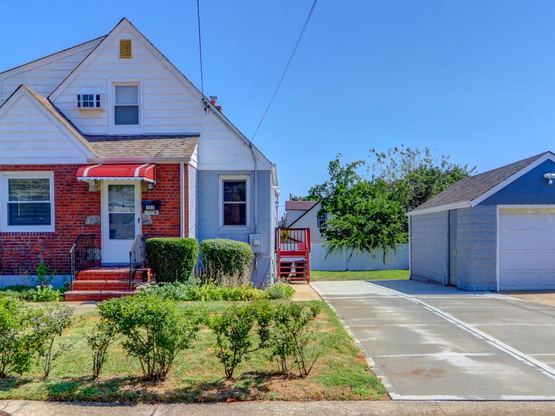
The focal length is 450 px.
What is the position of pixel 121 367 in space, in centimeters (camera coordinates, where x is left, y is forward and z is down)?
(198, 576, 203)

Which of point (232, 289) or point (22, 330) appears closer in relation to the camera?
point (22, 330)

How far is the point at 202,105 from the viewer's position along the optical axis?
1359 cm

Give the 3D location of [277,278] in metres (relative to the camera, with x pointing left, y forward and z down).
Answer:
(-0.01, 15.66, 2.42)

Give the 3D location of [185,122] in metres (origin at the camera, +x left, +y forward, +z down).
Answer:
(2.74, 13.55, -2.57)

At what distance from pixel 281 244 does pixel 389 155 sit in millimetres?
17170

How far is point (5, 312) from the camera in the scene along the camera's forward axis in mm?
5259

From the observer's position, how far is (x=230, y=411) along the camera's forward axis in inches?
179

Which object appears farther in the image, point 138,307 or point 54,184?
point 54,184

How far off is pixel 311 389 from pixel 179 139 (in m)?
9.65

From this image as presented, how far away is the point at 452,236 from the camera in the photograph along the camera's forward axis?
46.8ft

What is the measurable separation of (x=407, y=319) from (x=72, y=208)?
8.97m

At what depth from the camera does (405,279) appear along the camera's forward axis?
1905 cm

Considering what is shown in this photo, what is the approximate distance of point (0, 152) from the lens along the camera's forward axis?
12040 mm

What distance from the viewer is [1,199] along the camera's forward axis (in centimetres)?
1209

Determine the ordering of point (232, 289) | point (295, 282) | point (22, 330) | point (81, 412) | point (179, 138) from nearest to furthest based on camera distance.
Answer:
point (81, 412) < point (22, 330) < point (232, 289) < point (179, 138) < point (295, 282)

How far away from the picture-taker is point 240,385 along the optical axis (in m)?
5.17

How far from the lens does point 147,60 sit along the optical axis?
13.4 metres

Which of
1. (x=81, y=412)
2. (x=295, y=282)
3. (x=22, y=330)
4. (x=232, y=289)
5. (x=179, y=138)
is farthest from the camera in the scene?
(x=295, y=282)

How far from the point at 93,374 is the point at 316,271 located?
20.2 metres

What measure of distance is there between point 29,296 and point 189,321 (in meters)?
7.07

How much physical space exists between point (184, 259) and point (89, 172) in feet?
10.9

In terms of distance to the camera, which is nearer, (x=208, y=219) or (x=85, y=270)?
(x=85, y=270)
